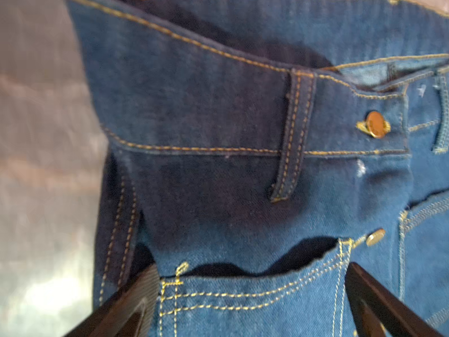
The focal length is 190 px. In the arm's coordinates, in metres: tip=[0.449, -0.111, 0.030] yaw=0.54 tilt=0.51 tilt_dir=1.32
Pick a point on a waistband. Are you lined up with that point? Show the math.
Waistband: pixel (188, 94)
Spot straight below the gripper: (244, 267)
Offset right in the image ≈ -0.026 m
Offset up in the image ≈ 0.082 m
Image right, in the arm's axes = (cos(yaw), sin(yaw)) = (cos(0.54), sin(0.54)) = (0.858, 0.514)
Image up, in the arm's axes = (-sin(yaw), cos(yaw)) = (-0.514, 0.858)
Move = offset right * image right + offset up * image up = -0.026 * (0.858, 0.514) + 0.082 * (-0.514, 0.858) = (-0.064, 0.057) m
Target = tip + move = (0.449, -0.111) + (-0.064, 0.057) = (0.385, -0.054) m
Length of the move = sqrt((-0.064)^2 + 0.057^2) = 0.086 m
Lined up (within 0.02 m)? 0.086 >= 0.02, so no
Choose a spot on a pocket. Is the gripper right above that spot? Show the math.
Pocket: pixel (441, 225)
Spot straight below the gripper: (244, 267)
Offset right in the image ≈ 0.195 m
Offset up in the image ≈ -0.010 m, ignoring height (the point only appears above the landing spot because of the viewpoint)
Image right, in the arm's axes = (cos(yaw), sin(yaw)) = (cos(0.54), sin(0.54)) = (0.858, 0.514)
Image up, in the arm's axes = (-sin(yaw), cos(yaw)) = (-0.514, 0.858)
Move = offset right * image right + offset up * image up = 0.195 * (0.858, 0.514) + (-0.010) * (-0.514, 0.858) = (0.172, 0.092) m
Target = tip + move = (0.449, -0.111) + (0.172, 0.092) = (0.621, -0.019) m
Length of the move = sqrt(0.172^2 + 0.092^2) = 0.195 m
Lined up (within 0.02 m)? 0.195 >= 0.02, so no
